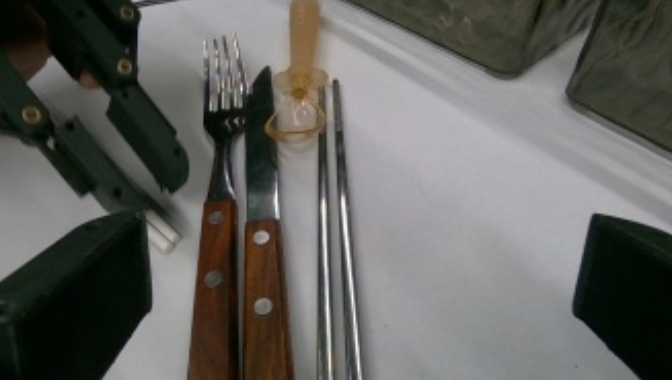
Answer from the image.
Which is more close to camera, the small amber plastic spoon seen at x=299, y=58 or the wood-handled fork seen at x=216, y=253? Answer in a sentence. Pretty sure it's the wood-handled fork.
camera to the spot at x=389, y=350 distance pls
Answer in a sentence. It's about 14.0 cm away.
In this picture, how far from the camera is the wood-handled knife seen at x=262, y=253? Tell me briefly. Looks like 15.4 cm.
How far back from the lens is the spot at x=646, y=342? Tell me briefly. 7.8 cm or so.
